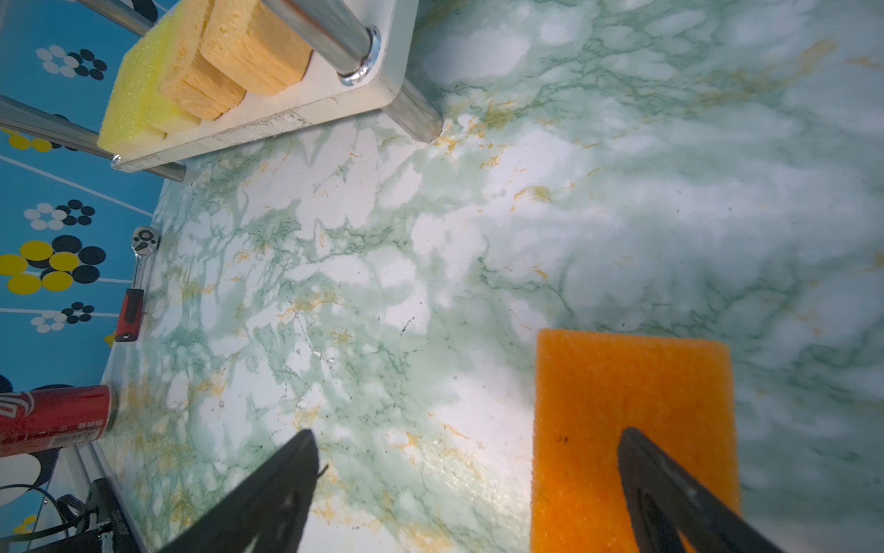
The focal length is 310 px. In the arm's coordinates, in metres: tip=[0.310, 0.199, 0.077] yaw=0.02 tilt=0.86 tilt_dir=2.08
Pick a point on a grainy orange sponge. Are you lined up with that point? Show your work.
Grainy orange sponge: pixel (612, 381)
Going straight down, the gripper lands at: (528, 412)
Gap right in the picture ≈ 0.040 m
Gap up in the picture ≈ 0.015 m
Picture right, in the arm's axes = (cos(yaw), sin(yaw)) = (cos(0.02), sin(0.02)) = (1.000, 0.020)
Picture up, in the arm's axes = (-sin(yaw), cos(yaw)) = (-0.020, 1.000)
Move = gap right * picture right + gap up * picture up = 0.040 * (1.000, 0.020) + 0.015 * (-0.020, 1.000) = (0.040, 0.016) m
Target = tip + move = (0.310, 0.199) + (0.040, 0.016) = (0.350, 0.215) m
Distance to move = sqrt(0.040^2 + 0.016^2) = 0.043 m
Lined up (within 0.02 m)? 0.043 >= 0.02, so no
